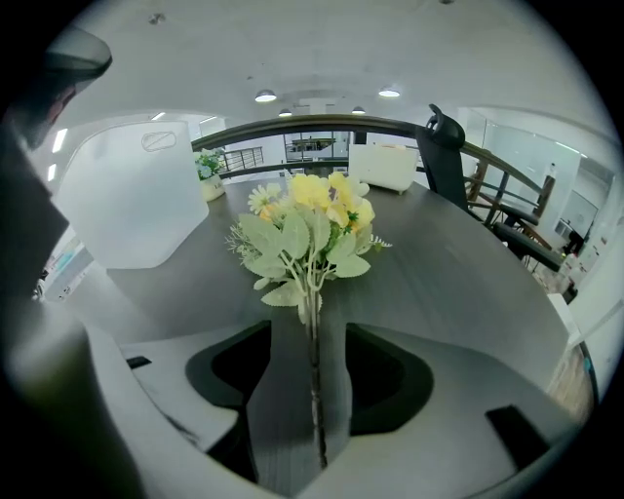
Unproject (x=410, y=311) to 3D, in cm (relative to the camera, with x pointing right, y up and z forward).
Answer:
(10.6, -6.6, 13.5)

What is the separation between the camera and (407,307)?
0.139m

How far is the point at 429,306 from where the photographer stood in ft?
0.442

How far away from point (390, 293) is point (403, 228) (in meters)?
0.159

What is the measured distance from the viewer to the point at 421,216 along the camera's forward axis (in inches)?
11.46

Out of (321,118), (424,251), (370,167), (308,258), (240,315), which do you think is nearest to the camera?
(308,258)

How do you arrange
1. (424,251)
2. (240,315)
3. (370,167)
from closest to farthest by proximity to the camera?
1. (240,315)
2. (424,251)
3. (370,167)

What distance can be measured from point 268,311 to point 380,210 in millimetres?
309

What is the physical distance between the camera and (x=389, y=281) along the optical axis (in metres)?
0.168

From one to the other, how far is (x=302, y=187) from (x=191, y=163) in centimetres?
34.7

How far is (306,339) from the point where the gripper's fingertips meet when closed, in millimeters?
35

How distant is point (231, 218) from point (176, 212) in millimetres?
124

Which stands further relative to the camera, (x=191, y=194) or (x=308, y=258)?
(x=191, y=194)

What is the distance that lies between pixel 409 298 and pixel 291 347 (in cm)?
13.6

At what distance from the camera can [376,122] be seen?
0.534m

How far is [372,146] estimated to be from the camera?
1.207ft

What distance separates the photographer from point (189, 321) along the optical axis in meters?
0.135

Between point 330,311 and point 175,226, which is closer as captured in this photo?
point 330,311

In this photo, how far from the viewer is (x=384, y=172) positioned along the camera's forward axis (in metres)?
0.383

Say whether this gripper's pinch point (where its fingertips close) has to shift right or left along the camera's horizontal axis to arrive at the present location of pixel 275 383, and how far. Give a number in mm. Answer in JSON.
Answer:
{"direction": "left", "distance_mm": 23}

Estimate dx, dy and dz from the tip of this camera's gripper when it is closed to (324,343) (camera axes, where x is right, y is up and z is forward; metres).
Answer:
(0.018, -0.032, 0.014)

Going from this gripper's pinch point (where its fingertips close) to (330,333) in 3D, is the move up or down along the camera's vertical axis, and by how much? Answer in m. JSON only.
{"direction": "down", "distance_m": 0.027}

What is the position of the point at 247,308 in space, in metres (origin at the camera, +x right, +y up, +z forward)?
(-0.073, -0.065, 0.151)

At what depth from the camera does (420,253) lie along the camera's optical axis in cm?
19.9

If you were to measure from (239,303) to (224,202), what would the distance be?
39.3 centimetres

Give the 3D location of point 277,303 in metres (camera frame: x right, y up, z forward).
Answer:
(-0.038, -0.058, 0.152)

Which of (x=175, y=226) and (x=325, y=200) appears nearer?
(x=325, y=200)
